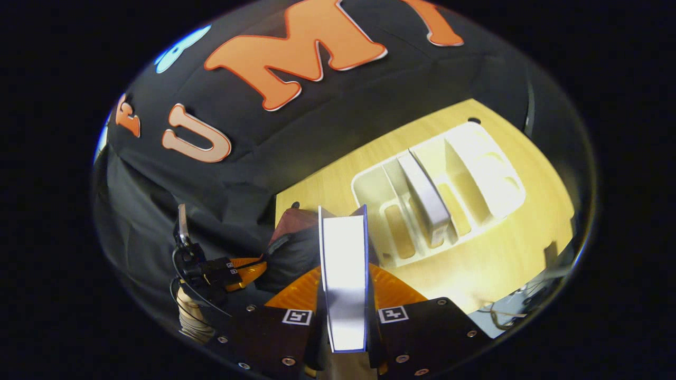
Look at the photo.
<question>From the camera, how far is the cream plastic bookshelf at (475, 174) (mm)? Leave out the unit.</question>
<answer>261</answer>
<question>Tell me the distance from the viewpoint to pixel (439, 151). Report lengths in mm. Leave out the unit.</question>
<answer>341</answer>
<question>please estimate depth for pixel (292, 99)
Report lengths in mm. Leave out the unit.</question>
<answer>368</answer>
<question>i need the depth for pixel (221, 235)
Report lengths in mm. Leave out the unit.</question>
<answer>810</answer>
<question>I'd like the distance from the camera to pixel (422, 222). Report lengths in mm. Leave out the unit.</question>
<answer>422</answer>
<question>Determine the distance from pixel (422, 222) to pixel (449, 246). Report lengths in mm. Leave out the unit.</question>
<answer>110</answer>
